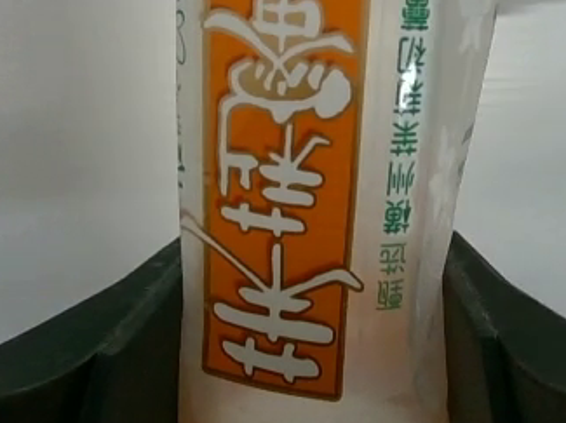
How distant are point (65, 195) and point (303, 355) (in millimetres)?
152

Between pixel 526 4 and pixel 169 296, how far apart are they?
0.222 m

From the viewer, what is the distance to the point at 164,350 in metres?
0.111

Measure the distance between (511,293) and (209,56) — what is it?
2.27 inches

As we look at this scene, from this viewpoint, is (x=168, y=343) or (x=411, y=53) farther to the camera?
(x=168, y=343)

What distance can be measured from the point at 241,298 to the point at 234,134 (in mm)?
25

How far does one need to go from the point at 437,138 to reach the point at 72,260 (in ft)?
0.556

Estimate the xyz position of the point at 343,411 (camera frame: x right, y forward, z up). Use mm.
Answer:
(10, 107, -31)

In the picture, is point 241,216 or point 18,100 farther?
point 18,100

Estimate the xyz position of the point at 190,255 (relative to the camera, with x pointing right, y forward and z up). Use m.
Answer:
(-0.014, 0.110, -0.007)

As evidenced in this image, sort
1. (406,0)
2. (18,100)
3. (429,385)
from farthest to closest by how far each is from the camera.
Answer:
(18,100) → (429,385) → (406,0)

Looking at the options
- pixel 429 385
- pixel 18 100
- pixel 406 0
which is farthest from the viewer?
pixel 18 100

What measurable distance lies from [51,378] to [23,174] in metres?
0.170

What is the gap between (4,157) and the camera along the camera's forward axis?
0.749ft

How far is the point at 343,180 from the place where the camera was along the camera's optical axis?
0.098 metres

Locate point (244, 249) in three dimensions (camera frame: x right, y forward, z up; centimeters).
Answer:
(-0.6, 10.4, -0.6)

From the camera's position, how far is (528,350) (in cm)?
8.0

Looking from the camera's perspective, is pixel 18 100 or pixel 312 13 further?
pixel 18 100

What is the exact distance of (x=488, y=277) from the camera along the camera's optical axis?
4.35 inches

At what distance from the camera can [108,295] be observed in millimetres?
108

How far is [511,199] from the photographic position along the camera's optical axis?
27.9 centimetres

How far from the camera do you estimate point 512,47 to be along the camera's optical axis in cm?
27.2

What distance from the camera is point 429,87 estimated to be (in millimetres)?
94
